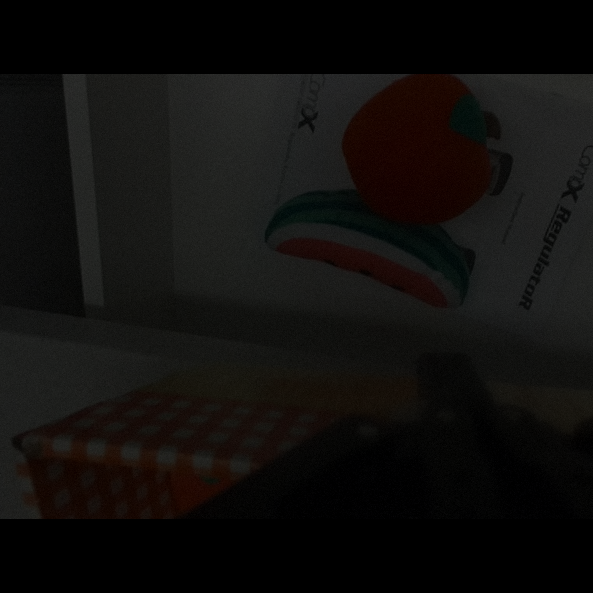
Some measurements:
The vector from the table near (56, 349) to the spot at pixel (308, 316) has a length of 19 cm.
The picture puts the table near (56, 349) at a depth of 28 cm.
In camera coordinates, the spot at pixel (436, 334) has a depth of 40 cm.
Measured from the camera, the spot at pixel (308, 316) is 42 cm away.
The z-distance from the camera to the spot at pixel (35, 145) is 45 cm.
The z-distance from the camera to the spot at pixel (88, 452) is 19 cm.
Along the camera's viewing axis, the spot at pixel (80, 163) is 33 cm out.
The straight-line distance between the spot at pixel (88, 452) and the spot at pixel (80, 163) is 19 cm.
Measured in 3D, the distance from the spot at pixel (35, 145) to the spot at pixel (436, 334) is 33 cm.
